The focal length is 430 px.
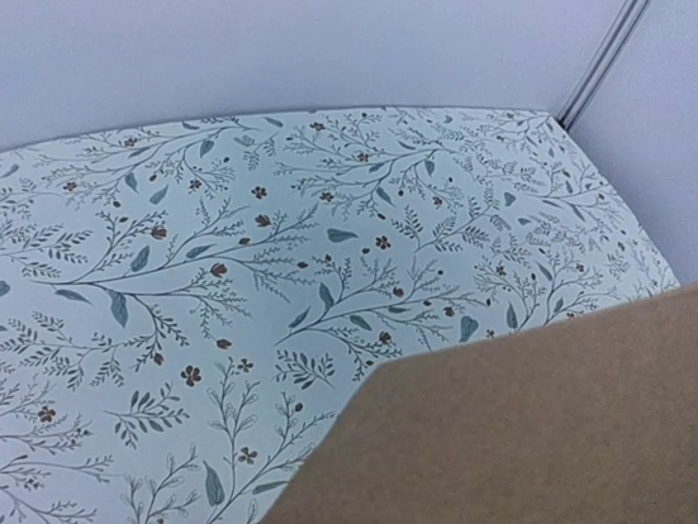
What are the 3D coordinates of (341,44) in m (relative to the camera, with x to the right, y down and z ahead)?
(-0.007, -0.272, 0.495)

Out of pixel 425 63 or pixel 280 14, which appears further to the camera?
pixel 425 63

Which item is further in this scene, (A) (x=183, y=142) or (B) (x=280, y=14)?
(A) (x=183, y=142)

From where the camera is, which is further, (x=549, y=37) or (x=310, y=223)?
(x=549, y=37)

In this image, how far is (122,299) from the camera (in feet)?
1.135

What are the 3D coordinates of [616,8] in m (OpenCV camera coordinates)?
(0.479, -0.443, 0.573)

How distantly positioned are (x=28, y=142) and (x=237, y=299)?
34.7cm

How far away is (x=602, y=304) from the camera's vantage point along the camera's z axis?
490 mm

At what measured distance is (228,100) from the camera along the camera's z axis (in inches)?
19.87

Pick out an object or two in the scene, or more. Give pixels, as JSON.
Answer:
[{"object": "paper box", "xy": [536, 452]}]

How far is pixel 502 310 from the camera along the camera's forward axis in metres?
0.443

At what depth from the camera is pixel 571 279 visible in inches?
19.65

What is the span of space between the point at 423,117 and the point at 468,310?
326 mm

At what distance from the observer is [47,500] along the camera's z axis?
0.768ft

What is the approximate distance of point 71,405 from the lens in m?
0.281

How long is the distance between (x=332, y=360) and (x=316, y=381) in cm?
2.5

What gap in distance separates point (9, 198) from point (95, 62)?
178 millimetres

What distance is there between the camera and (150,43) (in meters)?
0.394
